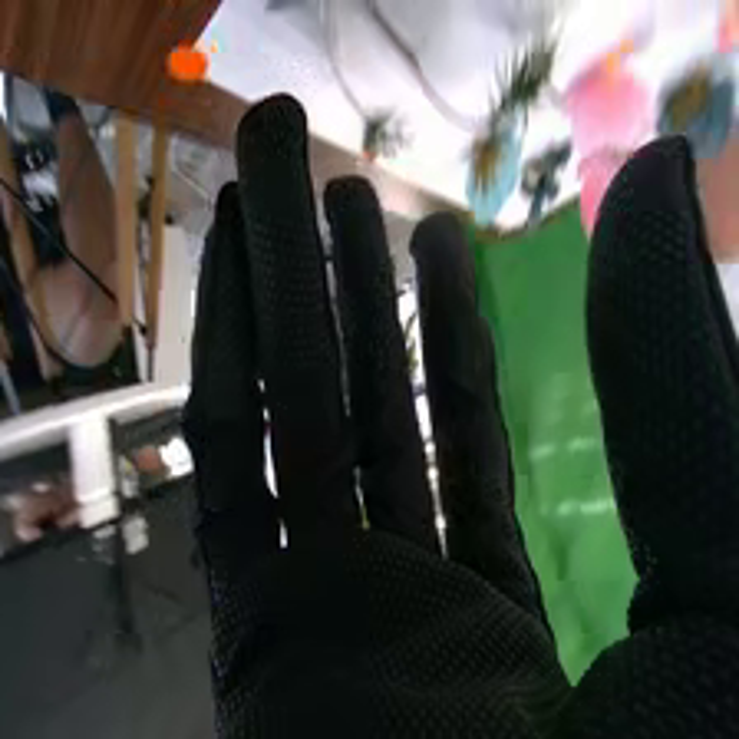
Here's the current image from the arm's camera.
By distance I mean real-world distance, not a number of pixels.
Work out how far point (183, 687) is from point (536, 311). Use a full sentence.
Going straight from point (183, 687) to point (536, 311) covers 3.9 feet.
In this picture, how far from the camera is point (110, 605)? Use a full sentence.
Point (110, 605) appears at a camera distance of 2.1 feet.
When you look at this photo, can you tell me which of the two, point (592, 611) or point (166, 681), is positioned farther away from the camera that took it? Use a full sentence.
Between point (166, 681) and point (592, 611), the one that lies farther from the camera is point (592, 611).
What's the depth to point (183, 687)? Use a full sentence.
Point (183, 687) has a depth from the camera of 2.2 feet.
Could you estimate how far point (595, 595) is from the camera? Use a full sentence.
The range from the camera to point (595, 595) is 4.2 feet.
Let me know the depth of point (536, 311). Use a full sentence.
The distance from the camera to point (536, 311) comes out to 4.2 feet.
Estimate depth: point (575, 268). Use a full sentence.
Point (575, 268) sits 4.0 feet from the camera.
